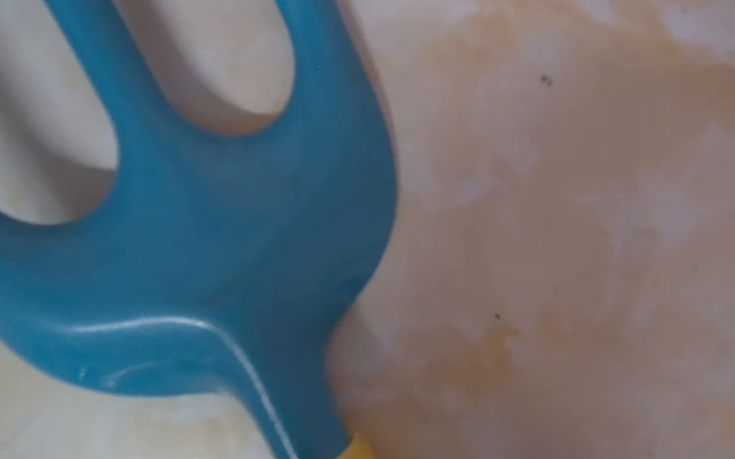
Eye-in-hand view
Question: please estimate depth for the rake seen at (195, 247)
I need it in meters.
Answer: 0.09 m

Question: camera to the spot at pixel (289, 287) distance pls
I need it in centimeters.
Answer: 9 cm

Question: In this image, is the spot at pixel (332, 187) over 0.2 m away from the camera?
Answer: nope

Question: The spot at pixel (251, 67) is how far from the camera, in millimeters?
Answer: 96 mm

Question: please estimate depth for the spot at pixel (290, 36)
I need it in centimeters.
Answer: 9 cm

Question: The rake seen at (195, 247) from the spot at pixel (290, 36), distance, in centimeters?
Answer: 4 cm

